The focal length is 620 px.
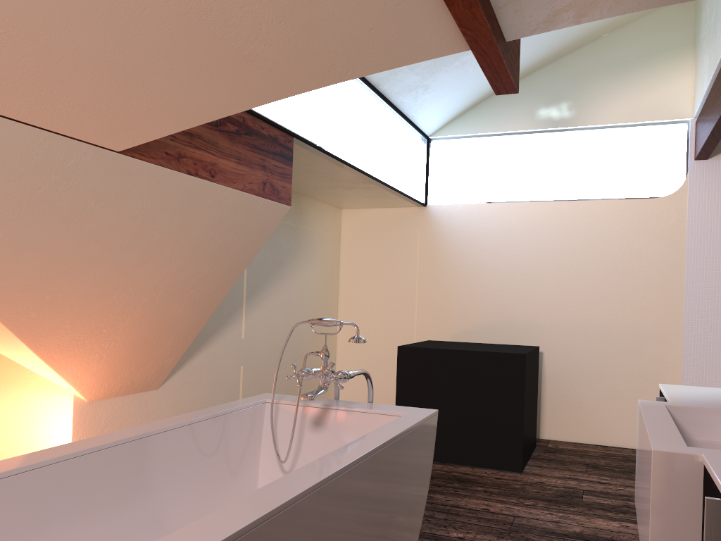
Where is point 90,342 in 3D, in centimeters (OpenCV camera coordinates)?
(-116, 20, 268)

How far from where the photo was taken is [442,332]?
17.6 feet

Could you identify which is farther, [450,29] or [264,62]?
[450,29]

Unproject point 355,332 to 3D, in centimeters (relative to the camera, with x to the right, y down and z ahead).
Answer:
(-5, 34, 566)

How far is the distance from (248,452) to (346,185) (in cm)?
249

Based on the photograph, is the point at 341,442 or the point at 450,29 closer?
the point at 450,29

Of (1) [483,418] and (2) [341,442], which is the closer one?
(2) [341,442]

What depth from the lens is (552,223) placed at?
198 inches

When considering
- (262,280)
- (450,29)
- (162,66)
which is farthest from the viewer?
(262,280)

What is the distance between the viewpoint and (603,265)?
16.0 ft

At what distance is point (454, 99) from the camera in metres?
5.02

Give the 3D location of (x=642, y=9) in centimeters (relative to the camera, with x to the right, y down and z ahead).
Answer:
(119, -121, 264)

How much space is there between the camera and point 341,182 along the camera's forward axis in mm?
4406

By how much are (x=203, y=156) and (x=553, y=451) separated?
344cm

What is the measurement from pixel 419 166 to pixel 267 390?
2.32 m

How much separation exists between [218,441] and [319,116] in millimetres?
2011

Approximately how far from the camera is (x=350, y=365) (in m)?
5.67

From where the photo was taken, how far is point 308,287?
5.15m

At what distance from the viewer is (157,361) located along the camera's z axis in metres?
3.24

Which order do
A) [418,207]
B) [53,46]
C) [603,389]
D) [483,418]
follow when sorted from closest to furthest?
[53,46] → [483,418] → [603,389] → [418,207]

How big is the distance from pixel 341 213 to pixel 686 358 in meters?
3.07

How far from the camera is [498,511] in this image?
3300mm

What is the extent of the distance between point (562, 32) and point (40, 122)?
4.06 meters
